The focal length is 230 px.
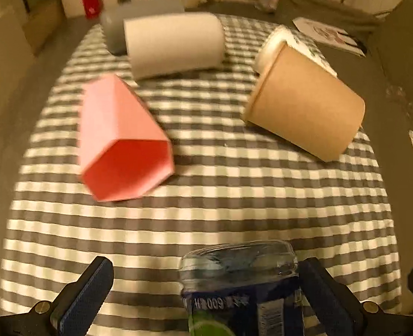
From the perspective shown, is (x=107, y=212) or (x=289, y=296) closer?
(x=289, y=296)

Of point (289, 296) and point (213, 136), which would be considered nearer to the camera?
point (289, 296)

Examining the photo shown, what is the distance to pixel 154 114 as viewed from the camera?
212 mm

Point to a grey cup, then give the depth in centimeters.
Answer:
(118, 26), 21.6 centimeters

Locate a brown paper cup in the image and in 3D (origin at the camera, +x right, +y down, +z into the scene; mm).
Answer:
[307,107], at (75, -46, 155)

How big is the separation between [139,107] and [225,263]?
11.5 cm

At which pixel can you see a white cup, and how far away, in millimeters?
(174, 44), 196 millimeters

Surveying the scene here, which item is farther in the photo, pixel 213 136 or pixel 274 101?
pixel 213 136

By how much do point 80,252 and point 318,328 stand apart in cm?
19.6

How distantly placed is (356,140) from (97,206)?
277mm

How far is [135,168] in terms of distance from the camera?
0.148 meters

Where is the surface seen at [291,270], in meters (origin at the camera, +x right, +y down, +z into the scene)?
(0.042, 0.049, 0.098)

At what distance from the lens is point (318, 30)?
0.780 m

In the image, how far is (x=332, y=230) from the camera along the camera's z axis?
171 millimetres

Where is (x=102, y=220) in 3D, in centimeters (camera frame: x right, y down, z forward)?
(-8.0, 3.8, 15.9)

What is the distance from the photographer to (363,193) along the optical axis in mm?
194

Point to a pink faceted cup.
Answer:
(121, 141)

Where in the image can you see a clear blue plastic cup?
[248,334]

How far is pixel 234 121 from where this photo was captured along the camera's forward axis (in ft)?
0.712

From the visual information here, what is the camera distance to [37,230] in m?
0.147

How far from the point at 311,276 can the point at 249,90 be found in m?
0.206

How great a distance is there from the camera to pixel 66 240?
147mm
